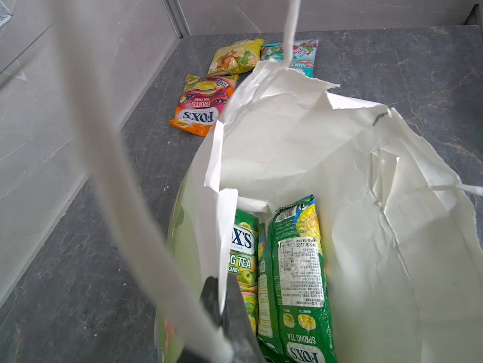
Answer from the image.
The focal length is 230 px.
camera frame: the location of the yellow pouch at x=235, y=57 relative to the orange pouch at x=202, y=109, as left/right, up/down, forward/back distances? Answer: right: 72 millimetres; up: 116 millimetres; forward: 16 millimetres
quick one: does the teal pouch at x=302, y=57 move right or left to get to the orange pouch at x=202, y=109? Answer: left
